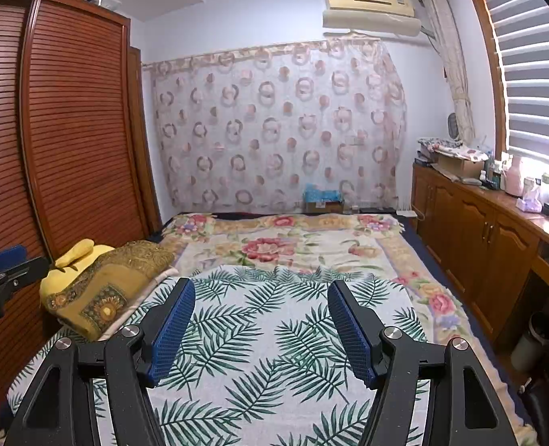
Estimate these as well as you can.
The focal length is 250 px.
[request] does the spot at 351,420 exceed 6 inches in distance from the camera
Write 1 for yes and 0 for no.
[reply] 1
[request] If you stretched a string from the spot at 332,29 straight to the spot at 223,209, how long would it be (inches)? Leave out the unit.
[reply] 79.6
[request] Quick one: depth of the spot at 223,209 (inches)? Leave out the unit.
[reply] 93.5
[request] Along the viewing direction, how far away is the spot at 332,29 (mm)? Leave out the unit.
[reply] 1656
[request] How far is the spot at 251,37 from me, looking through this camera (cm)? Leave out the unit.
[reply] 176.6
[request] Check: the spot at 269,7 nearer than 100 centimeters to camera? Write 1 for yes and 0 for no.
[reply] 0
